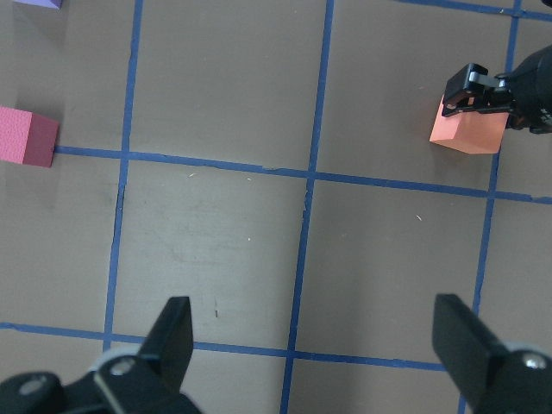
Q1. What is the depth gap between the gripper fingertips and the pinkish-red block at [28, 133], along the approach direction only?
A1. About 303 millimetres

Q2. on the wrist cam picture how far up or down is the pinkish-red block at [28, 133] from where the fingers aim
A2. Up 58 millimetres

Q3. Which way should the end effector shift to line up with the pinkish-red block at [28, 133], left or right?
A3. Left

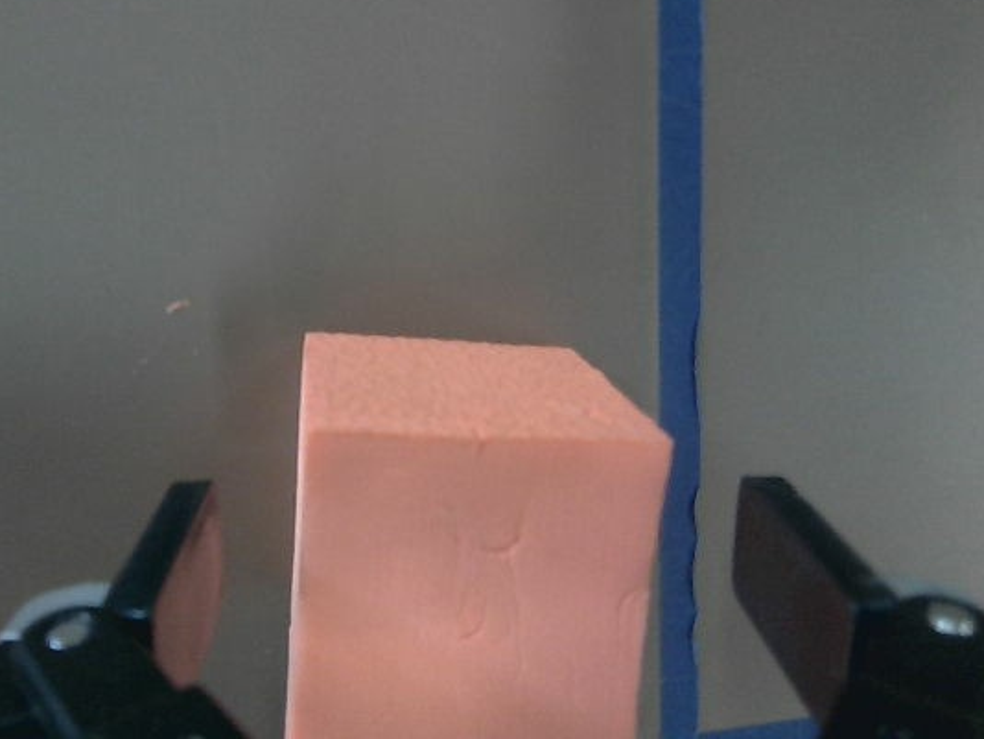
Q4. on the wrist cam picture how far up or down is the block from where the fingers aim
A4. Up 15 millimetres

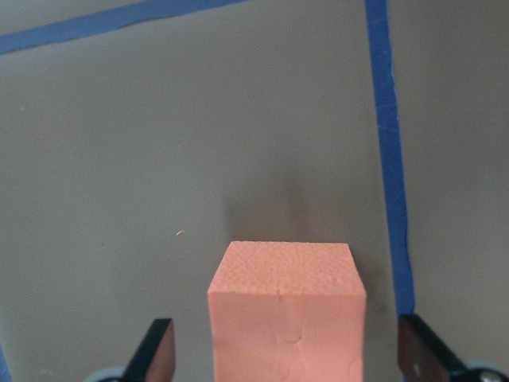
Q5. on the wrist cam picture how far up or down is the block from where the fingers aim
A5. Up 22 millimetres

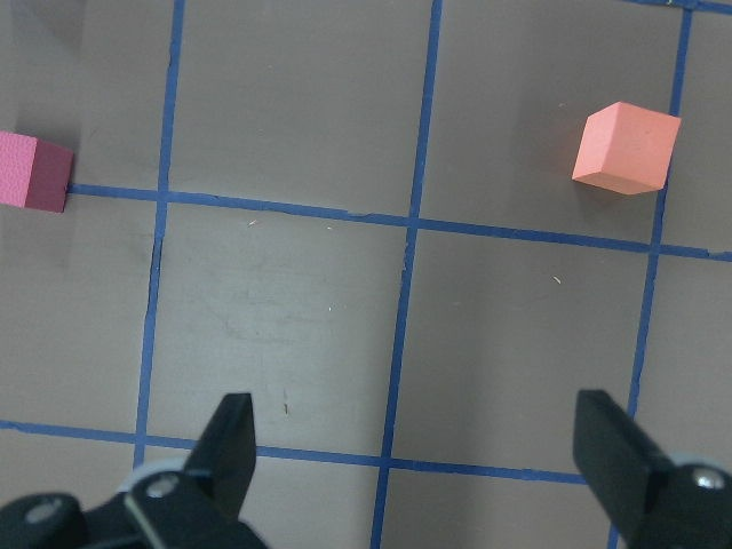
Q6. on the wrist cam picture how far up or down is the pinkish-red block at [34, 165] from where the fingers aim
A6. Up 68 millimetres

